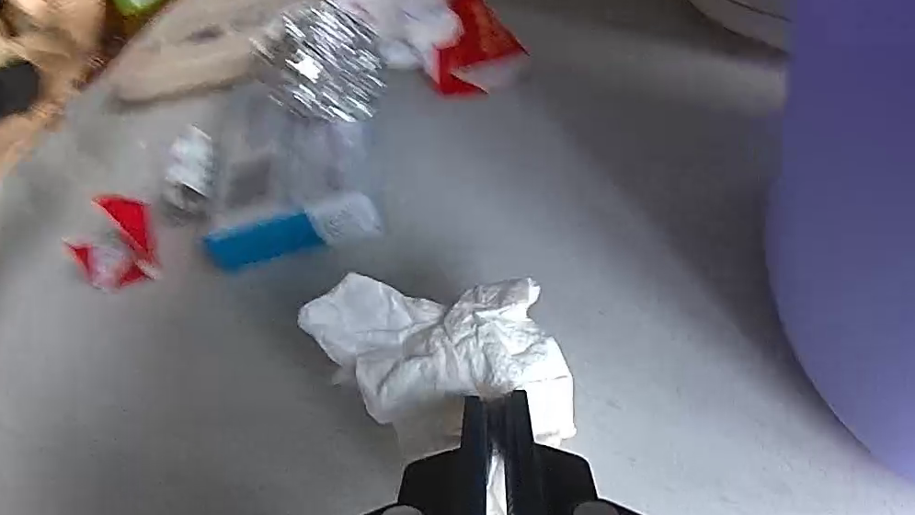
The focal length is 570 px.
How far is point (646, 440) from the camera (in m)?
0.144
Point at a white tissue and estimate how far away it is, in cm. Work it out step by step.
Position in the image: (414, 356)
Endpoints: (341, 371), (558, 347)
Size in the image = sqrt((558 - 341)**2 + (371 - 347)**2) = 218 px
Physical size ~ 5.4 cm
Depth = focal length * physical size / size in the image = 570 * 5.4 / 218 = 14.1 cm
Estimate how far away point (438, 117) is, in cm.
23.9
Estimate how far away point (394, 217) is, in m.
0.207
